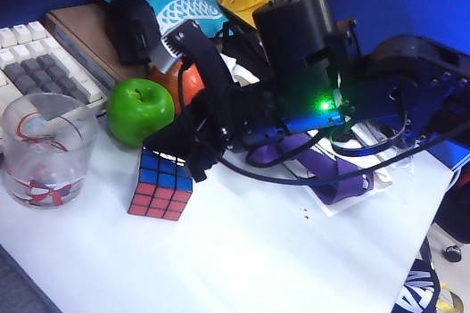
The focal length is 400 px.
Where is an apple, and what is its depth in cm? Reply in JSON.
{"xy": [141, 109], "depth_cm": 45.8}
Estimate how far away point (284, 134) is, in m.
0.356
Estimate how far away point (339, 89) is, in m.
0.319
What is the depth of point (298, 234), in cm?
51.3
